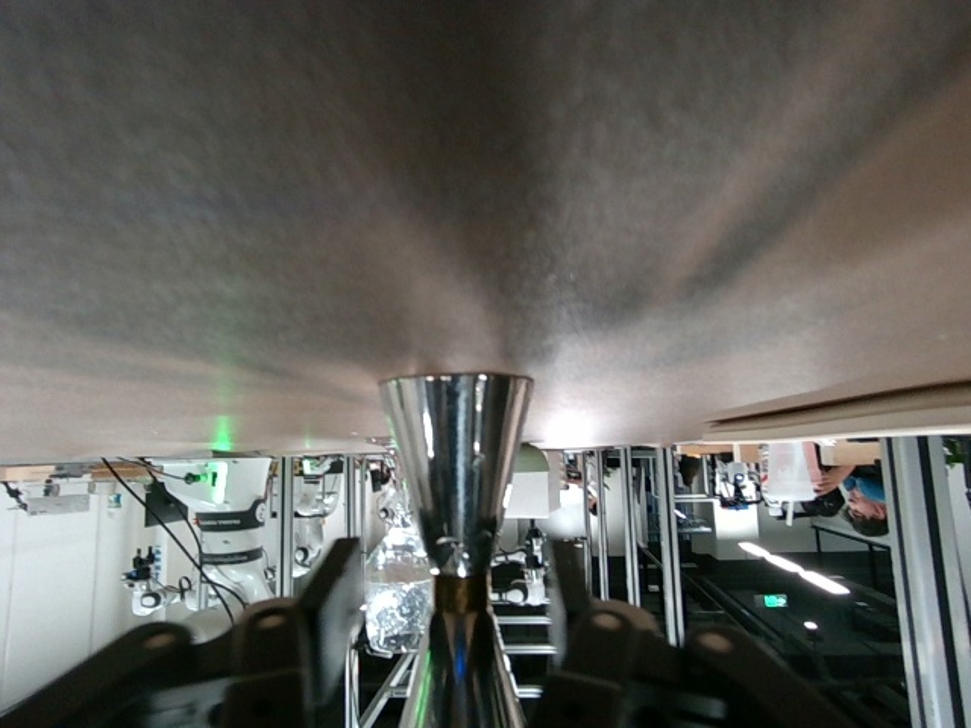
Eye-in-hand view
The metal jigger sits 5.6 cm from the gripper's fingertips.
